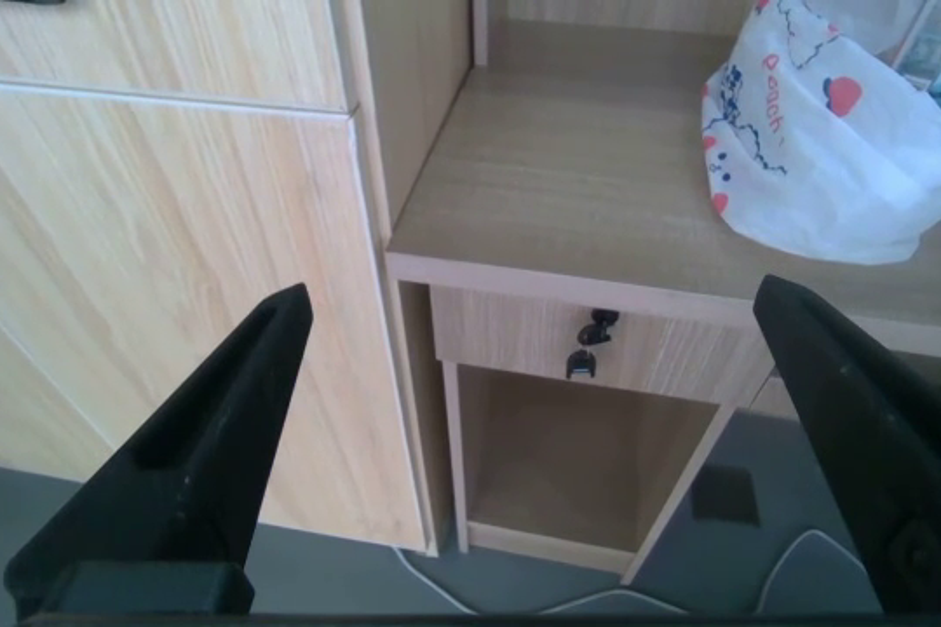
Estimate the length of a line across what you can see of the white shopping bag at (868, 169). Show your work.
Actual size: about 14.9 cm
Edge pixels: (868, 53), (868, 263)
Size in pixels = 263 - 53 = 210 px
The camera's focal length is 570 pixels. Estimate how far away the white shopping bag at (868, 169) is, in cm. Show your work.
Depth = focal length * actual size / size in pixels = 570 * 14.9 / 210 = 40.4 cm
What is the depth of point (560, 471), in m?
0.986
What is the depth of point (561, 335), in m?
0.499
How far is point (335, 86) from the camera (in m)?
0.357
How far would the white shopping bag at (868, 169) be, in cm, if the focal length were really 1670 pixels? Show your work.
Depth = focal length * actual size / size in pixels = 1670 * 14.9 / 210 = 118.5 cm
